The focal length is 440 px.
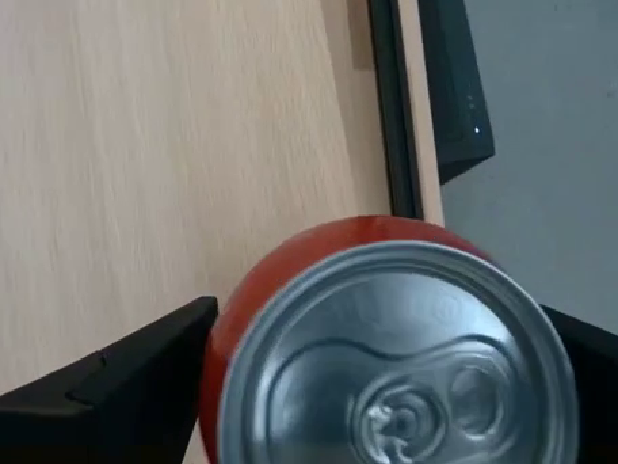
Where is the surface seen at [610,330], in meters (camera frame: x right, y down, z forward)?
(0.842, 0.274, 1.193)

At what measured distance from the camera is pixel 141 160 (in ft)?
0.614

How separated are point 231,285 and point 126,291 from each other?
4.3 centimetres

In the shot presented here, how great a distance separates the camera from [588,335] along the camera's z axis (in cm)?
7.9

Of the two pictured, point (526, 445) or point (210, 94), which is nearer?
point (526, 445)

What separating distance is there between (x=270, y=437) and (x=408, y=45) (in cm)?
33.6

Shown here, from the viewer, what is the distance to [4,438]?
0.045 meters

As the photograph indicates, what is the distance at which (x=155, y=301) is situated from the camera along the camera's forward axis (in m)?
0.184

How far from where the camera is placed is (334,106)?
0.194 m

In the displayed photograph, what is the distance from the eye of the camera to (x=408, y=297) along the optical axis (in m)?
0.072

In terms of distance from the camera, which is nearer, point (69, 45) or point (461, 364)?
point (461, 364)

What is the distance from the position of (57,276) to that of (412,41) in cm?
29.8

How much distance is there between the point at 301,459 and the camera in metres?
0.069

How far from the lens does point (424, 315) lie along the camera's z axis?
7.2cm

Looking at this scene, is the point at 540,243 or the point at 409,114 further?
the point at 540,243

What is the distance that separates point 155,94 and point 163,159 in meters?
0.028

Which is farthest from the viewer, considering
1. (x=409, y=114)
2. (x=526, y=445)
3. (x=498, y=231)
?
(x=498, y=231)

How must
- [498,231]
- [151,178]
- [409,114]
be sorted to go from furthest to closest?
1. [498,231]
2. [409,114]
3. [151,178]

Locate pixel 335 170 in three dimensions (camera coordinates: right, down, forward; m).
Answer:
(0.012, -0.027, 0.192)

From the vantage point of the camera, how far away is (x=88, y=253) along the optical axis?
183 mm

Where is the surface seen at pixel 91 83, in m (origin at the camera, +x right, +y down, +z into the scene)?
(-0.091, -0.063, 0.188)

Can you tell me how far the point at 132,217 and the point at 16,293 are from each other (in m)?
0.055

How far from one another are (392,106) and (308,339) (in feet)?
0.976
